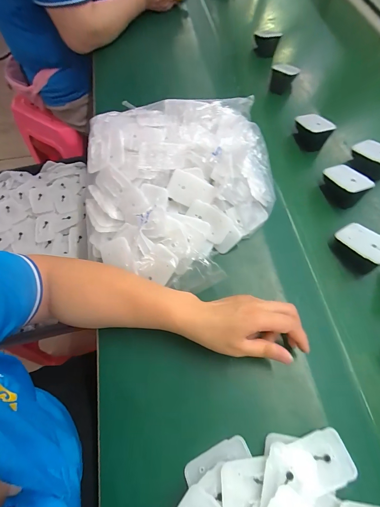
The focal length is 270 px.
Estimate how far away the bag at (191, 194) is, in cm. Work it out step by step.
Edge pixels: (181, 99), (181, 290)
True span ≈ 28.0 cm
Span in pixels = 290 - 99 = 191 px
Depth = focal length × true span / span in pixels = 270 × 28.0 / 191 = 39.6 cm
